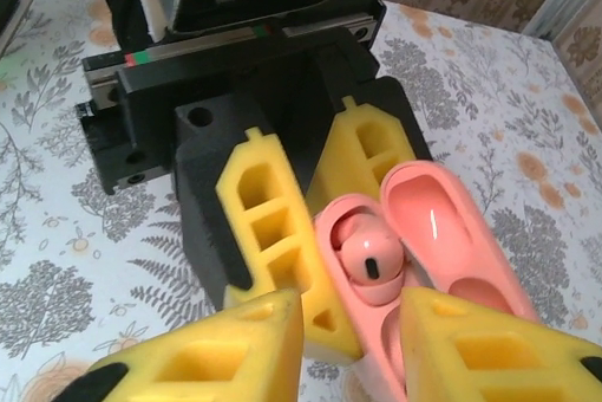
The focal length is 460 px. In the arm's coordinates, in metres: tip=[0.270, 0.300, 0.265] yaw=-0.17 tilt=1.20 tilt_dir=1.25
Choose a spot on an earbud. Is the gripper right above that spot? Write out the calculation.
Earbud: pixel (371, 259)
Going straight down, the gripper lands at: (318, 345)
Offset right in the image ≈ 0.007 m
Offset up in the image ≈ 0.015 m
Image right, in the arm's axes = (cos(yaw), sin(yaw)) = (cos(-0.17), sin(-0.17)) = (0.986, -0.169)
Image up, in the arm's axes = (-sin(yaw), cos(yaw)) = (0.169, 0.986)
Move = offset right × image right + offset up × image up = 0.007 × (0.986, -0.169) + 0.015 × (0.169, 0.986) = (0.009, 0.014) m
Target = tip + move = (0.270, 0.300) + (0.009, 0.014) = (0.279, 0.314) m
Distance to move = √(0.009² + 0.014²) = 0.017 m
Lined up (within 0.02 m)? 0.017 < 0.02, so yes
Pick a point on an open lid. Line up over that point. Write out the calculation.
Open lid: pixel (438, 216)
Going straight down, the gripper lands at: (318, 345)
Offset right in the image ≈ 0.025 m
Offset up in the image ≈ 0.028 m
Image right, in the arm's axes = (cos(yaw), sin(yaw)) = (cos(-0.17), sin(-0.17)) = (0.986, -0.169)
Image up, in the arm's axes = (-sin(yaw), cos(yaw)) = (0.169, 0.986)
Move = offset right × image right + offset up × image up = 0.025 × (0.986, -0.169) + 0.028 × (0.169, 0.986) = (0.029, 0.023) m
Target = tip + move = (0.270, 0.300) + (0.029, 0.023) = (0.299, 0.323) m
Distance to move = √(0.029² + 0.023²) = 0.037 m
Lined up to begin with (within 0.02 m)? 0.037 ≥ 0.02, so no
